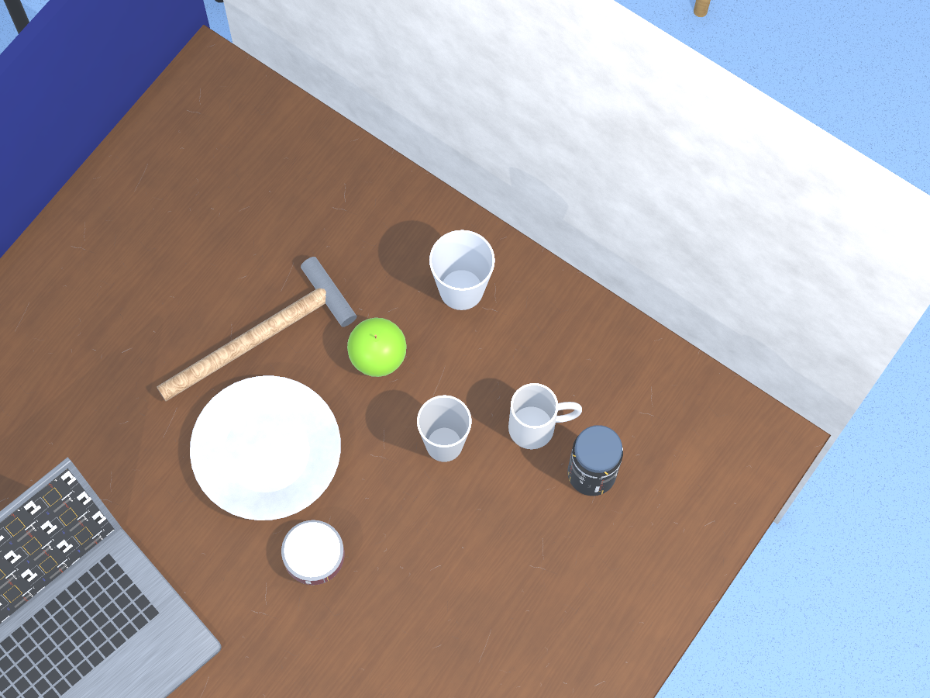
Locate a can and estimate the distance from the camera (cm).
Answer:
(312, 552), 248.2 cm

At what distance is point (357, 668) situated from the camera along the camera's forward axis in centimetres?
246.5

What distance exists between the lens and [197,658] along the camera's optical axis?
2.46 m

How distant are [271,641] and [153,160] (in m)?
0.75

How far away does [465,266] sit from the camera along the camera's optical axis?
104.27 inches

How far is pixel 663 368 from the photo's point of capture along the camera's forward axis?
2.62 metres

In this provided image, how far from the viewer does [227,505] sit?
99.15 inches

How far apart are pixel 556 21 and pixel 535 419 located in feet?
2.00

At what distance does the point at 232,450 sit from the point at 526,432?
1.374ft

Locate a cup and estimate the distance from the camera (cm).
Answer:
[462,267], 265.3 cm

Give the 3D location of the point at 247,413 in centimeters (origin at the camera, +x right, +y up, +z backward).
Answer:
(-30.9, -9.2, -258.1)

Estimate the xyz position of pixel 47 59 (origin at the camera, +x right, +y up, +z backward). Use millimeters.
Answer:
(-561, 389, -2440)

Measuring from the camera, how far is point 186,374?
2.58 m

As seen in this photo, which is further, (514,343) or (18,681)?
(514,343)

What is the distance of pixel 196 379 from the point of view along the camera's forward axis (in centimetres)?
258.2

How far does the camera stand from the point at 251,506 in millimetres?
2524

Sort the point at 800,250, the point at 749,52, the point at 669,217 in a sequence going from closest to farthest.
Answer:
the point at 800,250, the point at 669,217, the point at 749,52

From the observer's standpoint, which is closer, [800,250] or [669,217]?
[800,250]

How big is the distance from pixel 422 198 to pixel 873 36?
4.303 feet
